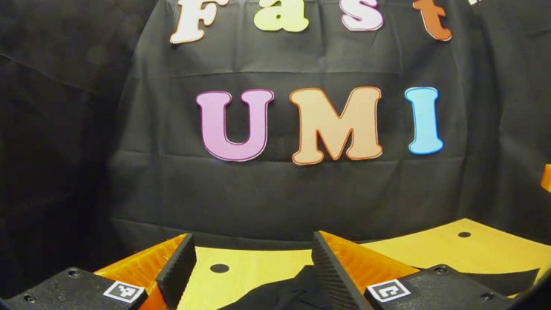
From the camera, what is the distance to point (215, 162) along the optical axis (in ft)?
2.70

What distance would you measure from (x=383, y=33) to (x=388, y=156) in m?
0.57

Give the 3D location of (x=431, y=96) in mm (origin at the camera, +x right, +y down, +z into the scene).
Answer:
(631, -235, 767)

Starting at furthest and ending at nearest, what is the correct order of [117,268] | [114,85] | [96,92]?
[114,85] → [96,92] → [117,268]

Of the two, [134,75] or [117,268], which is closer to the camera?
[117,268]

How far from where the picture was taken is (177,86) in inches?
33.10

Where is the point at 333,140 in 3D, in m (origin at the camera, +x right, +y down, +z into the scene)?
(0.202, -0.053, 0.805)

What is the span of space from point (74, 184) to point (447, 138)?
4.487ft

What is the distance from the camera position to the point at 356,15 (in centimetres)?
78.7

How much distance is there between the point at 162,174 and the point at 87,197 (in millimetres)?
326

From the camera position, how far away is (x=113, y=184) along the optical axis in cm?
80.9

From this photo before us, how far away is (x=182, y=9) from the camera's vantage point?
86.1 centimetres

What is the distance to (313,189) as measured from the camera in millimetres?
815

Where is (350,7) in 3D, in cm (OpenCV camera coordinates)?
(34.8, -70.5, 78.7)

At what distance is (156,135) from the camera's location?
32.92 inches

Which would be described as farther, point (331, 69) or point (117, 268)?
point (331, 69)

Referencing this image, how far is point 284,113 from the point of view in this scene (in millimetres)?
813

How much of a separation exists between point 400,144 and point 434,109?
0.23 m

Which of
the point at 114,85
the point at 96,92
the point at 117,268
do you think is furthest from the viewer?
the point at 114,85

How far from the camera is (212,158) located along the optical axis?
82.4cm

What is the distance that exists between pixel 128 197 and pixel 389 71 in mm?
1190

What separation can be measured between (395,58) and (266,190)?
30.12 inches

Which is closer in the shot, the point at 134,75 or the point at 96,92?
the point at 96,92
